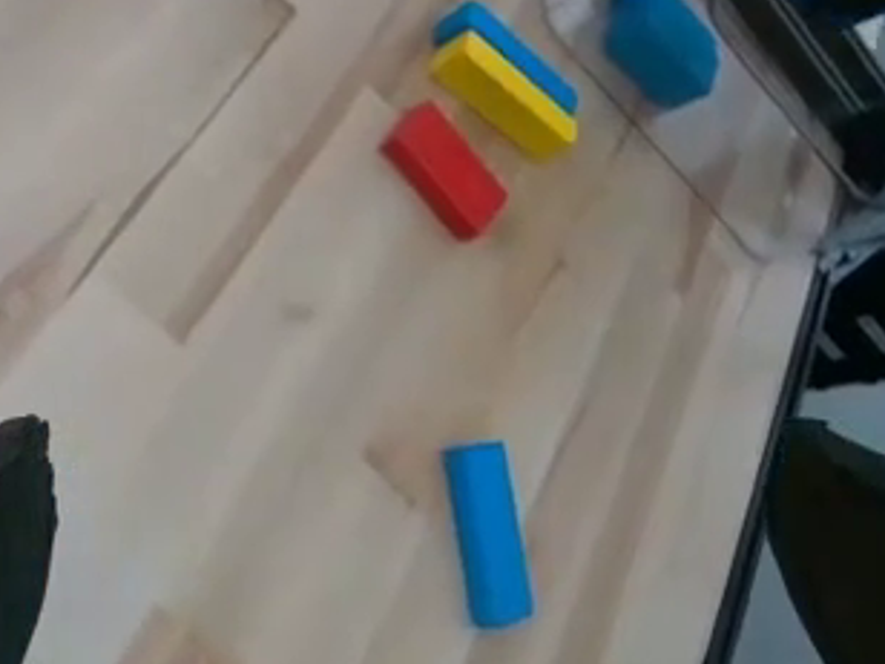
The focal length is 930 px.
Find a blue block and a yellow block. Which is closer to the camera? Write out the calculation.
Blue block: pixel (492, 553), depth ~ 39.0 cm
Yellow block: pixel (475, 73), depth ~ 43.6 cm
Depths: 39.0 < 43.6
Answer: blue block
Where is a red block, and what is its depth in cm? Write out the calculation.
Location: (429, 150)
Opposite edges: (403, 119), (487, 224)
Apparent size = sqrt((487 - 403)**2 + (224 - 119)**2) = 134 px
True size ~ 6.2 cm
Depth = focal length * true size / apparent size = 930 * 6.2 / 134 = 43.0 cm
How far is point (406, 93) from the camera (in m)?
0.43
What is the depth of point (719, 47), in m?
0.59
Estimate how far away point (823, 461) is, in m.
0.10
